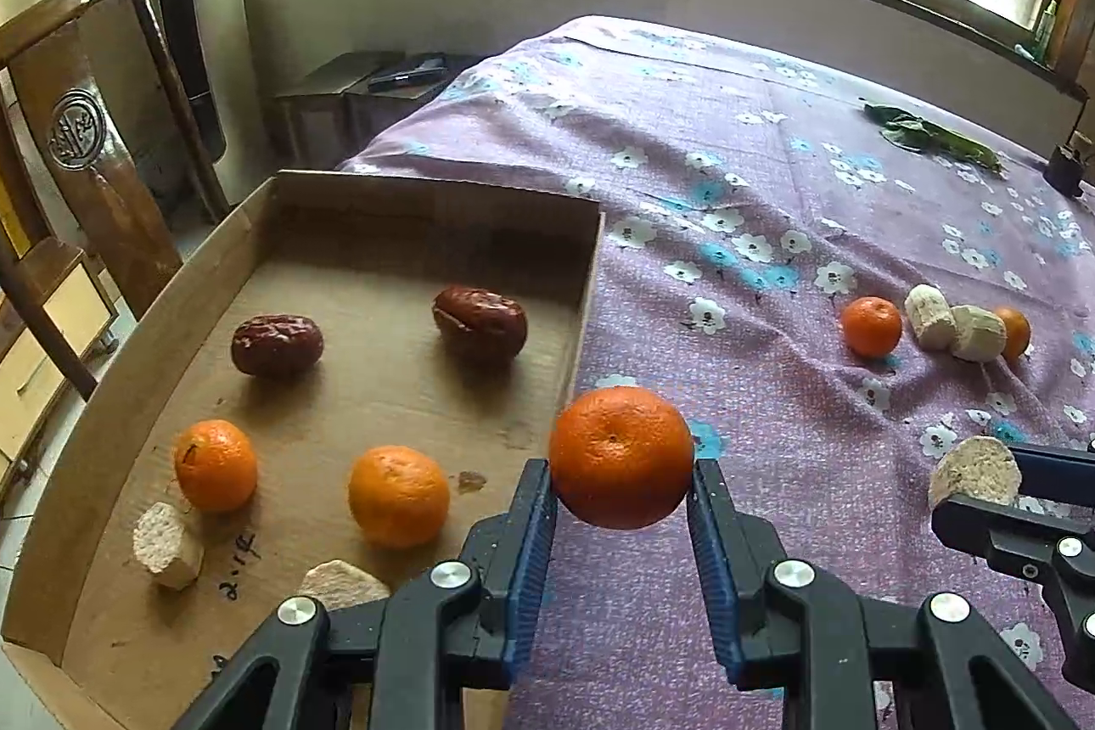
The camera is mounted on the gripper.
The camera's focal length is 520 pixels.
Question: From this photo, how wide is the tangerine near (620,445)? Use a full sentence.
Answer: The width across the tangerine near (620,445) works out to 1.3 in.

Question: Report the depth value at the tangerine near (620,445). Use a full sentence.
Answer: In this image, the depth of the tangerine near (620,445) is roughly 4.3 in.

